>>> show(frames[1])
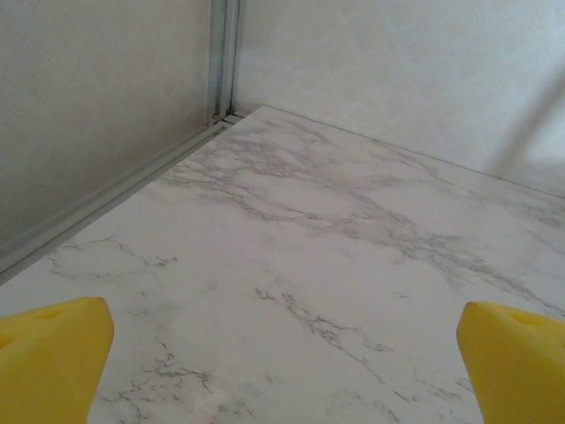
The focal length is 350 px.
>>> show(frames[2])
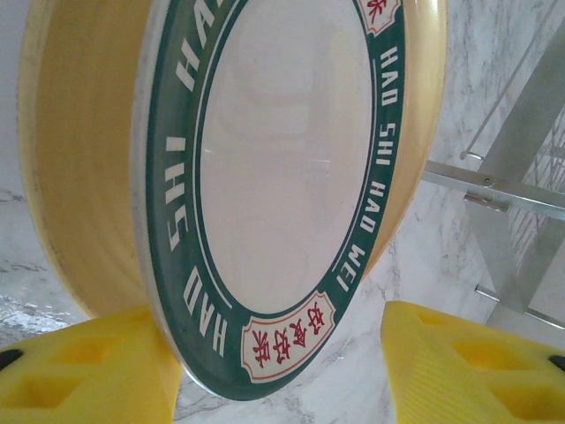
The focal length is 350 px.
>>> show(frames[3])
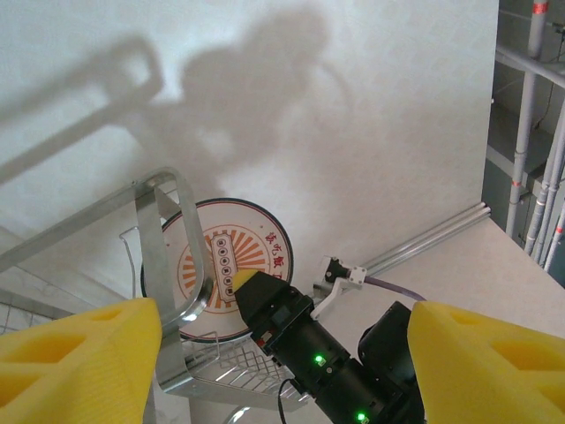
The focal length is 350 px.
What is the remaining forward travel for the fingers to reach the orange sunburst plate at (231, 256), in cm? ~26.9 cm
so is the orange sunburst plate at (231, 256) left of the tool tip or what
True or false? True
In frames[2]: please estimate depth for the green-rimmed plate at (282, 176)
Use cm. ~15.2 cm
